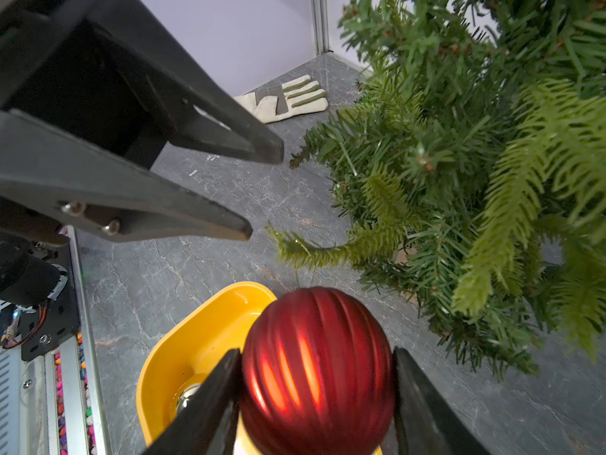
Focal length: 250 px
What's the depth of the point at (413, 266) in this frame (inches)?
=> 6.3 inches.
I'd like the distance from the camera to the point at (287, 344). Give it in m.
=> 0.077 metres.
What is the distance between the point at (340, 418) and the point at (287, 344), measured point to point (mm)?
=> 23 millimetres.
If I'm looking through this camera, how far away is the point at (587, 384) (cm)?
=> 26.7 centimetres.
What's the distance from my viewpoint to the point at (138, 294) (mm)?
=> 406 millimetres.
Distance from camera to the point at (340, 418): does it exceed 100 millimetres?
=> No.
